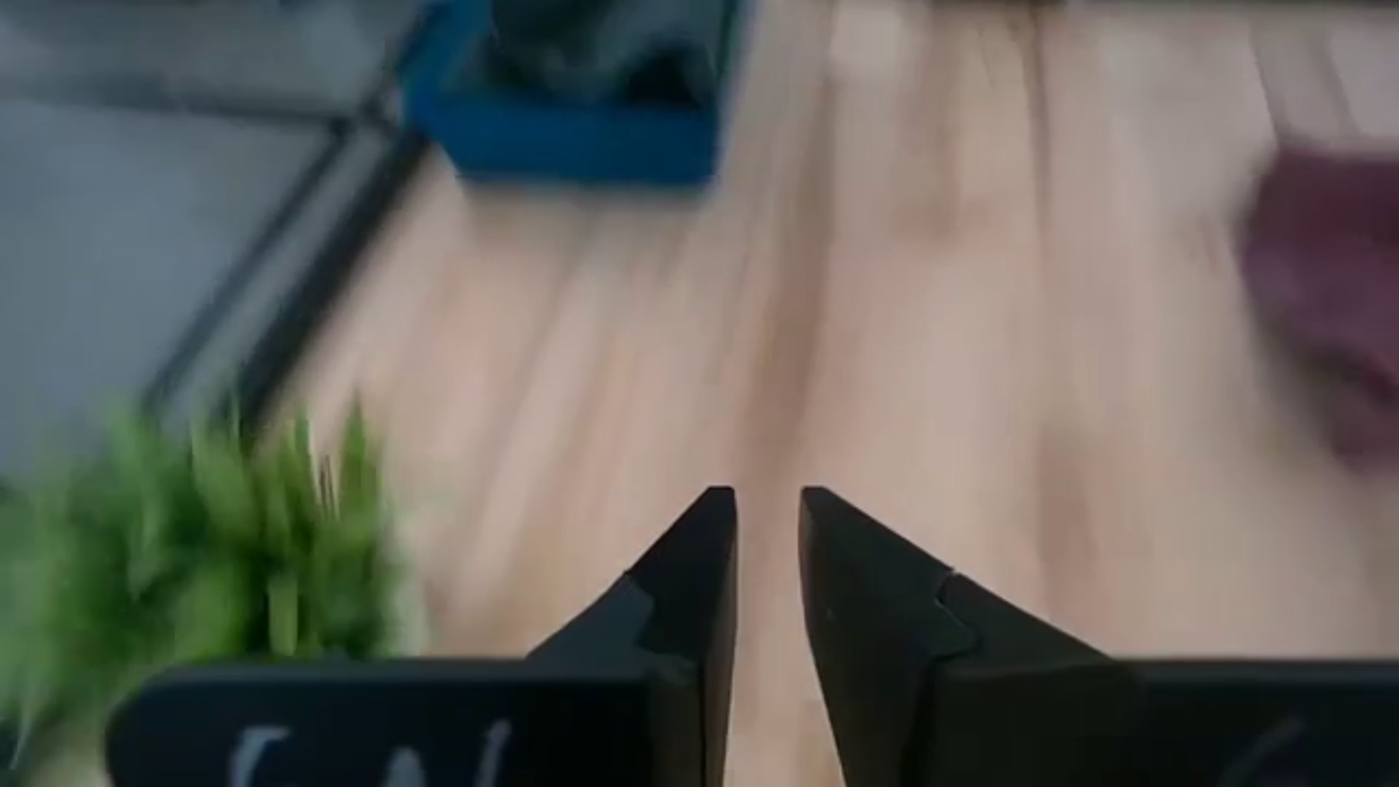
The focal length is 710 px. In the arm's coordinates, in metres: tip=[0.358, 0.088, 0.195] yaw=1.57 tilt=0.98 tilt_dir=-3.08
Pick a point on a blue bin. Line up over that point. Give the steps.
Blue bin: at (512, 138)
Going straight down, the gripper lands at: (779, 756)
Offset right in the picture ≈ -0.133 m
Offset up in the picture ≈ 0.308 m
Picture right, in the arm's axes = (cos(yaw), sin(yaw)) = (cos(1.57), sin(1.57)) = (0.001, 1.000)
Picture up, in the arm's axes = (-sin(yaw), cos(yaw)) = (-1.000, 0.001)
Move = offset right × picture right + offset up × picture up = -0.133 × (0.001, 1.000) + 0.308 × (-1.000, 0.001) = (-0.308, -0.133) m
Target = tip + move = (0.358, 0.088) + (-0.308, -0.133) = (0.050, -0.045) m
Length of the move = √((-0.308)² + (-0.133)²) = 0.335 m
Lined up before the move (within 0.02 m)? 0.335 ≥ 0.02, so no
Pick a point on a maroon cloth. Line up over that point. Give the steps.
Maroon cloth: at (1323, 219)
Going straight down, the gripper lands at: (779, 756)
Offset right in the picture ≈ 0.285 m
Offset up in the picture ≈ 0.230 m
Picture right, in the arm's axes = (cos(yaw), sin(yaw)) = (cos(1.57), sin(1.57)) = (0.001, 1.000)
Picture up, in the arm's axes = (-sin(yaw), cos(yaw)) = (-1.000, 0.001)
Move = offset right × picture right + offset up × picture up = 0.285 × (0.001, 1.000) + 0.230 × (-1.000, 0.001) = (-0.230, 0.285) m
Target = tip + move = (0.358, 0.088) + (-0.230, 0.285) = (0.128, 0.373) m
Length of the move = √((-0.230)² + 0.285²) = 0.366 m
Lined up before the move (within 0.02 m)? 0.366 ≥ 0.02, so no
